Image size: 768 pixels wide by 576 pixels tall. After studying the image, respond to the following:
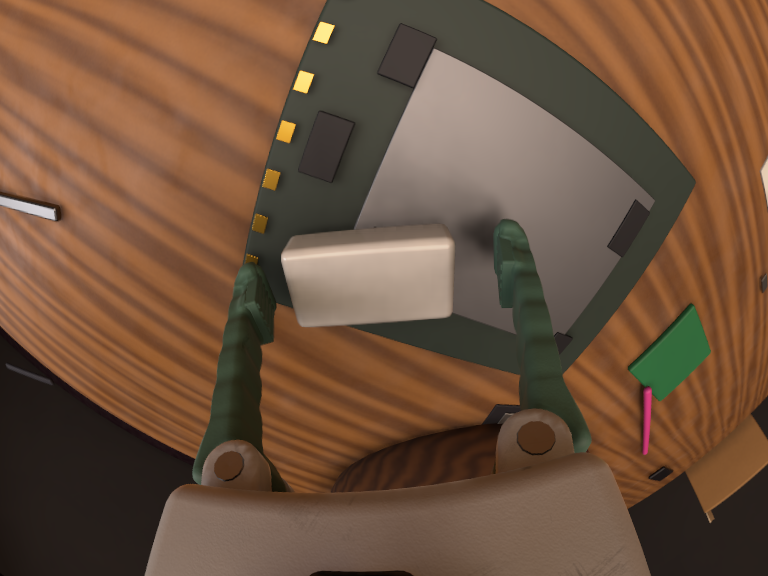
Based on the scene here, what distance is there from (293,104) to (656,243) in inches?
10.52

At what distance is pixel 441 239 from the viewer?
158 millimetres

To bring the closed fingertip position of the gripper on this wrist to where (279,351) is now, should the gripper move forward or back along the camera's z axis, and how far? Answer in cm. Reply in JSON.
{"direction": "forward", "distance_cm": 6.8}

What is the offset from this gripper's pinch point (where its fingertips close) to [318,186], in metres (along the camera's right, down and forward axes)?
(-0.033, -0.043, -0.005)

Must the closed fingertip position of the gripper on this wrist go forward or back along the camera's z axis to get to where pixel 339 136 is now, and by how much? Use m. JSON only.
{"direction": "back", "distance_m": 0.024}

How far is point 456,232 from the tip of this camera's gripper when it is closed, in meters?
0.049

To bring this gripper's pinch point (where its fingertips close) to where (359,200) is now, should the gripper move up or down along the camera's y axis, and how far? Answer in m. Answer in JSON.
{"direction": "up", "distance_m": 0.036}

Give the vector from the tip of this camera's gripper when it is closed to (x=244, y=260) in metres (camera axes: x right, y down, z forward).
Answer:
(-0.086, -0.005, 0.019)

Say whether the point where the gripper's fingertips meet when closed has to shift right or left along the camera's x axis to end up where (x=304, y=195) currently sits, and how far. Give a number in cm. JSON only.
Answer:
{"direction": "left", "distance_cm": 4.2}

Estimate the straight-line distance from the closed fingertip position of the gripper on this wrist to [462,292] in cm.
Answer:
6.3

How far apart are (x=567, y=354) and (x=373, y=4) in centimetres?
28.5

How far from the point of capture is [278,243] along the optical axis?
0.189 meters

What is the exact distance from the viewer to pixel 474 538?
0.041 meters

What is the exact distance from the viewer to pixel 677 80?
0.416ft

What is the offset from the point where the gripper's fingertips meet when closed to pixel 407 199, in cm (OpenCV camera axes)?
(1.6, -3.5, -0.4)

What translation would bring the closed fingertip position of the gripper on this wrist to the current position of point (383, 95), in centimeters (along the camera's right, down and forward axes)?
(0.3, -8.5, -3.1)

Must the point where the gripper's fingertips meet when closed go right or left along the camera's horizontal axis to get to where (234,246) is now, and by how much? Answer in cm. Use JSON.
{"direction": "left", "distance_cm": 9.4}

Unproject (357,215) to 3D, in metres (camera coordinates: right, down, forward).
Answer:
(-0.015, -0.041, 0.181)

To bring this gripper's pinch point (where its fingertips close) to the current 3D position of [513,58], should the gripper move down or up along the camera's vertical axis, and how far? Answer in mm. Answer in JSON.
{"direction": "up", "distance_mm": 107}

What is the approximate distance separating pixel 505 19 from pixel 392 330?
0.206 m
